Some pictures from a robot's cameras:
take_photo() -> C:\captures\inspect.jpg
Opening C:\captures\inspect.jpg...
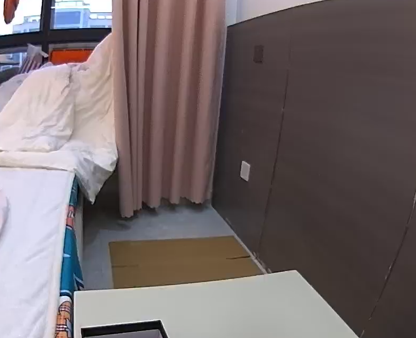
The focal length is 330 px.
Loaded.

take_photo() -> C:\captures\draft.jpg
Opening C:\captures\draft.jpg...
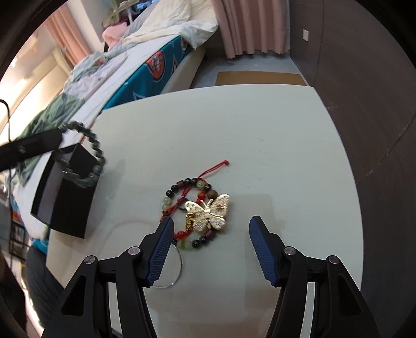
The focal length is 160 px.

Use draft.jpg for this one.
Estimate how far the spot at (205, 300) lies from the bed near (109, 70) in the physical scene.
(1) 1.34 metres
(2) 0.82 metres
2
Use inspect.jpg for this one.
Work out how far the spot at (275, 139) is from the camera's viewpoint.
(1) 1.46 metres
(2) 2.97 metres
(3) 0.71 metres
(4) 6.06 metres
1
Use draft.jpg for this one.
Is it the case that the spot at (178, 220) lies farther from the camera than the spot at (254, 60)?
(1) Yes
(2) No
2
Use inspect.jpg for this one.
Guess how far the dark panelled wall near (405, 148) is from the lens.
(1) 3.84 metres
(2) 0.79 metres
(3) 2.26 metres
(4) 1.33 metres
2
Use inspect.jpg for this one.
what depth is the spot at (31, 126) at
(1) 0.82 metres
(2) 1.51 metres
2
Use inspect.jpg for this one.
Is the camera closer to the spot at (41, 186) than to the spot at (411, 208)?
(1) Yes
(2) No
2
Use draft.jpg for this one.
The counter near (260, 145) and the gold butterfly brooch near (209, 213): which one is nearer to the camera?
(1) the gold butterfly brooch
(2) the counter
1
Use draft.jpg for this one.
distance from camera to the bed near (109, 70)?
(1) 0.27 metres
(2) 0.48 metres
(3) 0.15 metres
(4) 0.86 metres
2
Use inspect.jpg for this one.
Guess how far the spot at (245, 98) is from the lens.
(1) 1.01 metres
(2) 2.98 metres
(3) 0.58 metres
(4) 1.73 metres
4
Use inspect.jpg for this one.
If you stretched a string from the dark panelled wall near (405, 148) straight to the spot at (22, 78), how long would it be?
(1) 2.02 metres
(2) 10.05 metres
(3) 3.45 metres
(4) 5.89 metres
1
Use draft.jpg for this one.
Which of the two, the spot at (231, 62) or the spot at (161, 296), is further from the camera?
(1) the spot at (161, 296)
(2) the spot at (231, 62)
2
